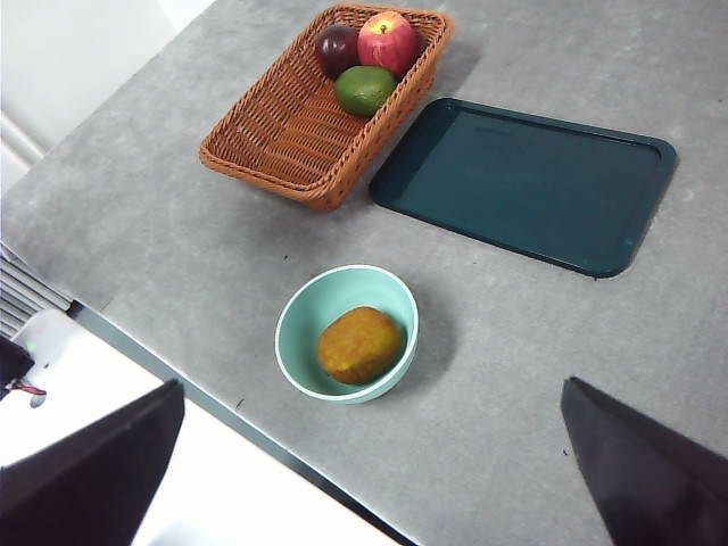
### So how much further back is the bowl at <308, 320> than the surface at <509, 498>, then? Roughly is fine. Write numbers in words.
Eighty-eight millimetres.

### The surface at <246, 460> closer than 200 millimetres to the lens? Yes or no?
No.

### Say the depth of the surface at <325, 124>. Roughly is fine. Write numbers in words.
Six hundred twenty-six millimetres.

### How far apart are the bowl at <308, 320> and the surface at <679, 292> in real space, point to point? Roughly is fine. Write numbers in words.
Three hundred five millimetres.

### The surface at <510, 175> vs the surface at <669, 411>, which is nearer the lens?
The surface at <669, 411>.

